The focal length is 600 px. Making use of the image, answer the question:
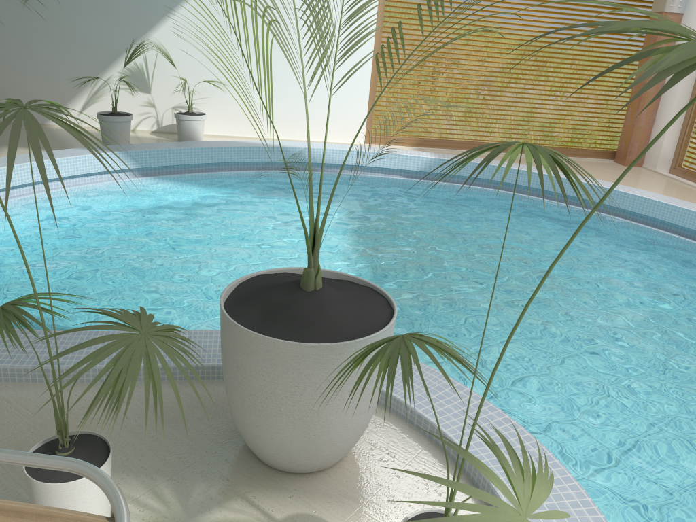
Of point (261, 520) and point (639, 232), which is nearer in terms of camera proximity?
point (261, 520)

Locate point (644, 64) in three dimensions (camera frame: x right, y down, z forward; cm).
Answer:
(62, -41, 126)

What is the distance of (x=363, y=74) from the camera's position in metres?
8.51

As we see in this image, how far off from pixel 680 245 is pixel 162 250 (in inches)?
210

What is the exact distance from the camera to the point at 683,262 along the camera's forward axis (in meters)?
5.96

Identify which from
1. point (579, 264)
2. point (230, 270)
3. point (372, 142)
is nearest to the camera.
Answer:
point (230, 270)

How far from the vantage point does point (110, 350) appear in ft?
4.94

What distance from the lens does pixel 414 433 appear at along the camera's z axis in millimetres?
2616

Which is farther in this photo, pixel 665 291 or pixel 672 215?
pixel 672 215

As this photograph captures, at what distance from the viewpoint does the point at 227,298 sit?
230 cm

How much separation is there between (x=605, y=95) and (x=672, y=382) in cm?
707

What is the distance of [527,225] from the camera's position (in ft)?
21.8

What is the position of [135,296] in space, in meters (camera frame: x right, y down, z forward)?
(-1.47, 0.25, 4.18)

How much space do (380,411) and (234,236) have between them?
3127 mm

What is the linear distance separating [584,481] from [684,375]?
1.49m

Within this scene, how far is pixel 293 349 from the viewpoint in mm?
1968

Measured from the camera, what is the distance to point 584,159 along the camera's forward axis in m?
9.42

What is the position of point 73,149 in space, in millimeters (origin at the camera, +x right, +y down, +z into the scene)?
(-3030, -1228, 6659)

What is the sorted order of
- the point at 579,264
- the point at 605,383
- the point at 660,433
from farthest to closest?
the point at 579,264
the point at 605,383
the point at 660,433

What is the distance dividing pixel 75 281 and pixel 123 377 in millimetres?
3174

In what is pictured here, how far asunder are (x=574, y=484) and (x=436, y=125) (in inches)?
583

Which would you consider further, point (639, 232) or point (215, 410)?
point (639, 232)

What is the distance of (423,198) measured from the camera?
7.38 m
